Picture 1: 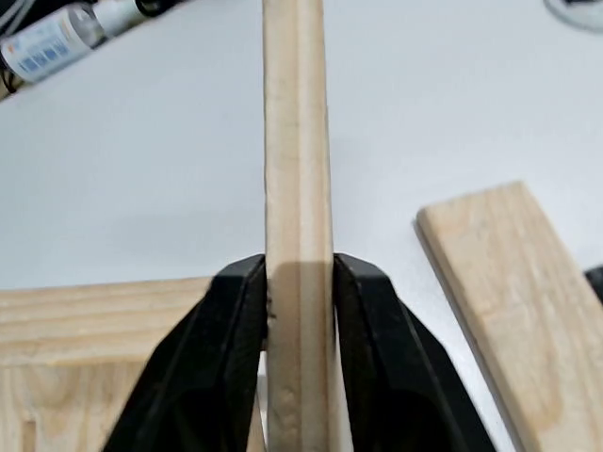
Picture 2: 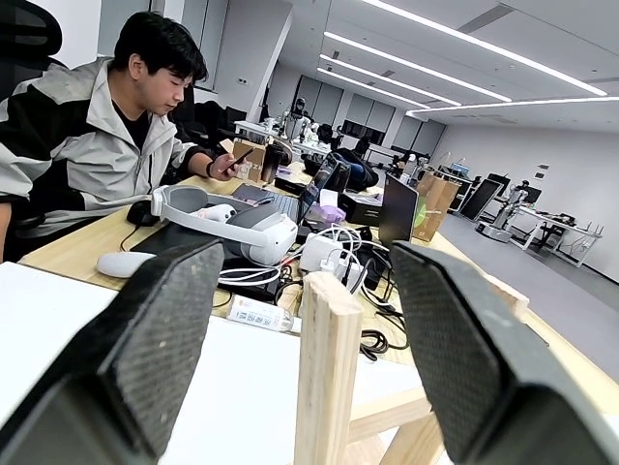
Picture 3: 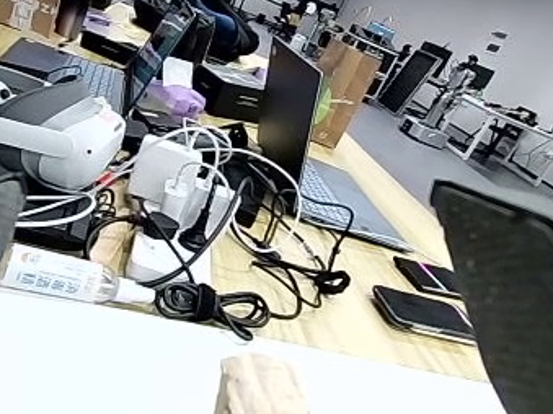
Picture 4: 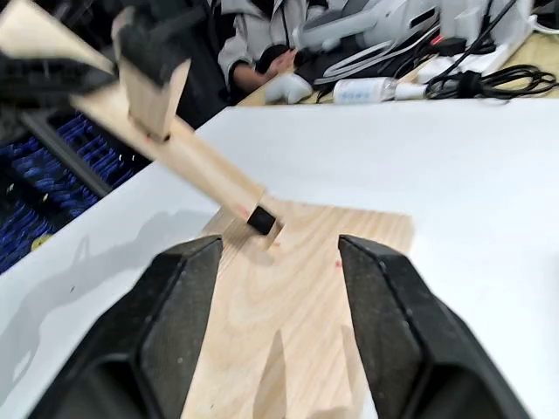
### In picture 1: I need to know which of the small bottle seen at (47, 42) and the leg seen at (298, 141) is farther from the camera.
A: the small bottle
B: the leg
A

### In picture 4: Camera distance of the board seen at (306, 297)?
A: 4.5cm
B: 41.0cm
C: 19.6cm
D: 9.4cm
C

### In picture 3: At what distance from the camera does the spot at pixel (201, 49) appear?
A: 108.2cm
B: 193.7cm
A

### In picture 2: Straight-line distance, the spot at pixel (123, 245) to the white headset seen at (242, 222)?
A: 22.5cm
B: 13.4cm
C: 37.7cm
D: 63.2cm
A

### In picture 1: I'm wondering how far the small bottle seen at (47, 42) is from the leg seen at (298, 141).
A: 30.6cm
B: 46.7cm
A

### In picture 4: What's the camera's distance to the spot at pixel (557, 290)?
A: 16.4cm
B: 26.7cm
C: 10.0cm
A

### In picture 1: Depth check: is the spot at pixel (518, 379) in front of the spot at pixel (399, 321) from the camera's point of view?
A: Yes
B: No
B

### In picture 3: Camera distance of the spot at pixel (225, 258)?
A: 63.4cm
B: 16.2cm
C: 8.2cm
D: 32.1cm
A

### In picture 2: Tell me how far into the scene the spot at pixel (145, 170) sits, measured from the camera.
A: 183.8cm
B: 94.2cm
B

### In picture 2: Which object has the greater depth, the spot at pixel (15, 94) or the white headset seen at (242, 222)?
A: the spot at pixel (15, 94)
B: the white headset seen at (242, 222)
A

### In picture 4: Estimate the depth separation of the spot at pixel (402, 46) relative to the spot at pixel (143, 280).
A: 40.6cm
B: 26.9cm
A

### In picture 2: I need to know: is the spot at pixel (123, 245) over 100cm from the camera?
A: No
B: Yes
A

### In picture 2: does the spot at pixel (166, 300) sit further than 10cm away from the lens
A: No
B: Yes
A

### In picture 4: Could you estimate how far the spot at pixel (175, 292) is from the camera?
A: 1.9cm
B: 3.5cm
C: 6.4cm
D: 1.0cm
C

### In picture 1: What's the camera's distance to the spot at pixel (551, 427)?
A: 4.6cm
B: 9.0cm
B

